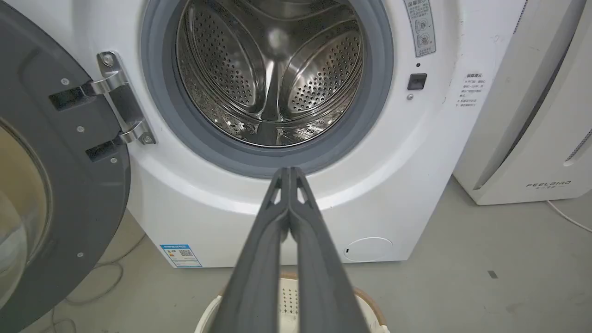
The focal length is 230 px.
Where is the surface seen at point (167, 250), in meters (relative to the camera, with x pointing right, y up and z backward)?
(-0.307, -0.217, -0.542)

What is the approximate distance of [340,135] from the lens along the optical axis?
0.381 m

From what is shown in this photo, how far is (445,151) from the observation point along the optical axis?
1.178 feet

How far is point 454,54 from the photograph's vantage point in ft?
0.899

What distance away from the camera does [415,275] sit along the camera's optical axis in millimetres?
567

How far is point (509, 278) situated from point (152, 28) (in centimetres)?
89.3

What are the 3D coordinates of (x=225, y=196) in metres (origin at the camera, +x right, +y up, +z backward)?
(-0.136, -0.070, -0.448)

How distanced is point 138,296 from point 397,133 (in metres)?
0.731

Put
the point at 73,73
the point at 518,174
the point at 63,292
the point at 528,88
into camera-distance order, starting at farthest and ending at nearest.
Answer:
1. the point at 518,174
2. the point at 528,88
3. the point at 63,292
4. the point at 73,73

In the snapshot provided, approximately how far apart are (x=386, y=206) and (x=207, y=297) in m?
0.487

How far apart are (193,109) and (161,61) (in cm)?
12.4

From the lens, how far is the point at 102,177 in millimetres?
309

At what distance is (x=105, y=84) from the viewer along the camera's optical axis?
28.1cm

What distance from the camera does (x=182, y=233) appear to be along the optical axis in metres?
0.494

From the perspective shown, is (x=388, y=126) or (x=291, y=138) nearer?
(x=388, y=126)

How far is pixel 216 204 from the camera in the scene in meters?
0.441

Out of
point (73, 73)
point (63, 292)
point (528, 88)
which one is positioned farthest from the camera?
point (528, 88)

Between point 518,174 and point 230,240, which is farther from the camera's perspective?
point 518,174

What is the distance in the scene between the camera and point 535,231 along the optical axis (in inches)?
24.74

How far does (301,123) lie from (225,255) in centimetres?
36.9

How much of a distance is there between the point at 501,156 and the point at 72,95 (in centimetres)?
93.4

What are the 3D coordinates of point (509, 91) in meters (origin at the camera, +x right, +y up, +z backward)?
(0.561, 0.182, -0.559)

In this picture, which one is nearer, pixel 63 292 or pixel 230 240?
pixel 63 292
